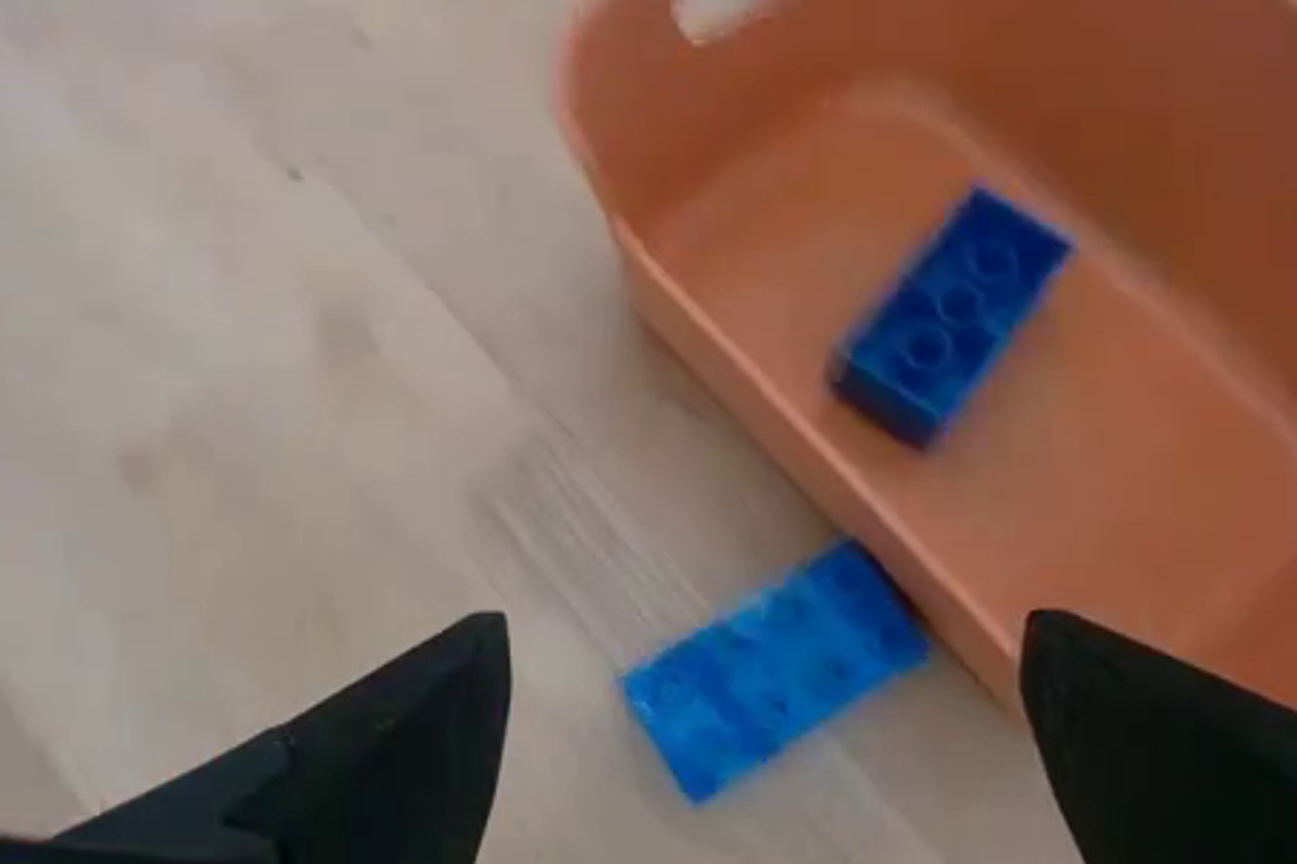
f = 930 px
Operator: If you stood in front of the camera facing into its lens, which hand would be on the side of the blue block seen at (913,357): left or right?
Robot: left
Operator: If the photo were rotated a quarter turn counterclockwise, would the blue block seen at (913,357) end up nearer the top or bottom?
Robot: top
